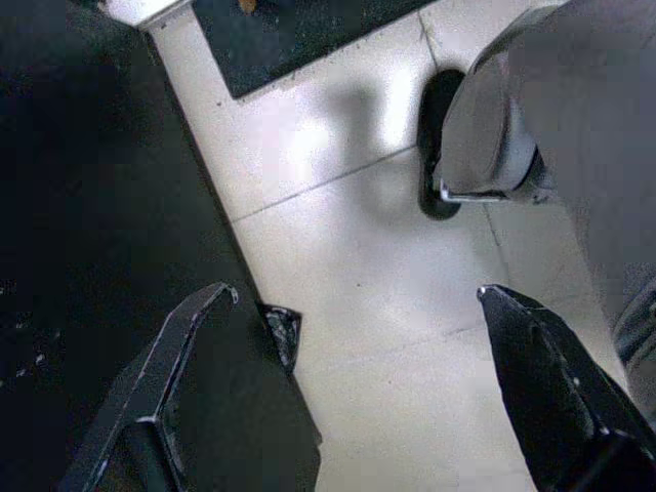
Tell me how far into the scene the spot at (x=226, y=245) sits, measured from the camera.
approximately 627 millimeters

Work out how far the spot at (x=638, y=442) is from the camera's viewpoint.
approximately 62 millimeters

Range to the spot at (x=469, y=460)?
approximately 728 millimeters

What distance is the spot at (x=354, y=274) from the camera at?
approximately 665 millimeters

Give the 3D distance separating the spot at (x=469, y=460) and the spot at (x=636, y=438).
approximately 777 millimeters

